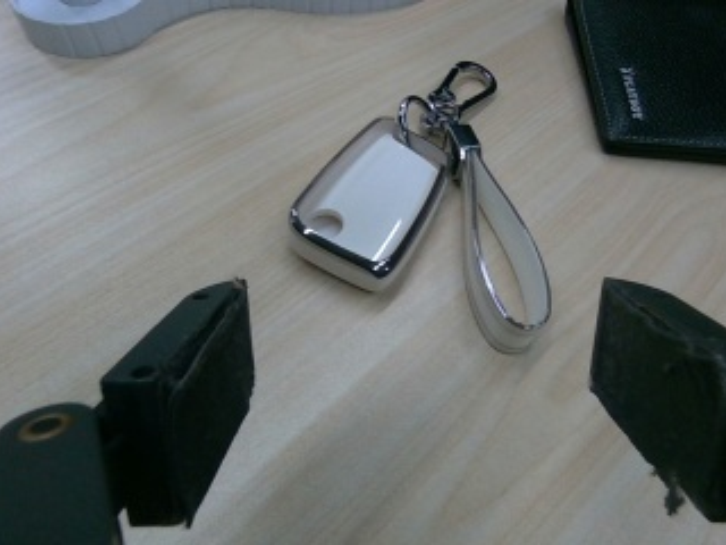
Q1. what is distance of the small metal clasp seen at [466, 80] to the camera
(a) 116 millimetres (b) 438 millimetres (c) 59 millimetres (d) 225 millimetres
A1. (d) 225 millimetres

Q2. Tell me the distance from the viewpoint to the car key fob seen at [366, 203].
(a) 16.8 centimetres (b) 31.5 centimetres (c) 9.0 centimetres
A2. (a) 16.8 centimetres

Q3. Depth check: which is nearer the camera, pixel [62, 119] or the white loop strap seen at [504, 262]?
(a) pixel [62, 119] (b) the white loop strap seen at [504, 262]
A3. (b) the white loop strap seen at [504, 262]

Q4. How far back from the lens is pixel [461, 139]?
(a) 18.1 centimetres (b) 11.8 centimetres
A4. (a) 18.1 centimetres

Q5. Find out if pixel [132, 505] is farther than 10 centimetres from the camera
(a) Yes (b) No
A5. (b) No

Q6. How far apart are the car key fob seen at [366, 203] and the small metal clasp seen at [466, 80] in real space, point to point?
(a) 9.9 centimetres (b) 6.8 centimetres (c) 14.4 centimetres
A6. (a) 9.9 centimetres

